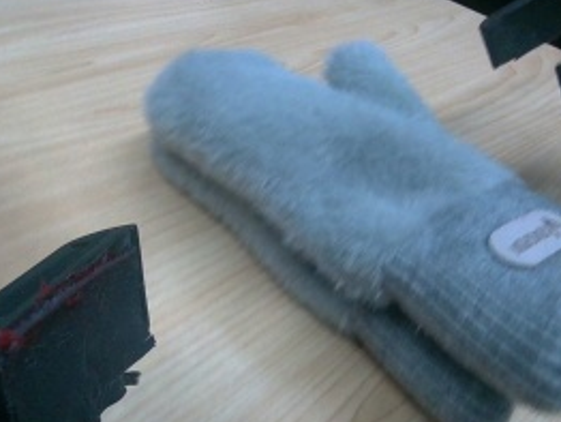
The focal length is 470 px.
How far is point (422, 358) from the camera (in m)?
0.156
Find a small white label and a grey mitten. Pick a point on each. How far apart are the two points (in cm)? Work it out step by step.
Small white label: pixel (540, 232), depth: about 15.2 cm
Grey mitten: pixel (412, 219), depth: about 16.4 cm
Gap in the image plane: about 4.1 cm
Depth gap = 16.4 - 15.2 = 1.2 cm
Straight-line distance = sqrt(gap in the image plane^2 + depth gap^2) = sqrt(4.1^2 + 1.2^2) = 4.3 cm
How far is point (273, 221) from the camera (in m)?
0.190
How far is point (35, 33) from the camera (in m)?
0.329
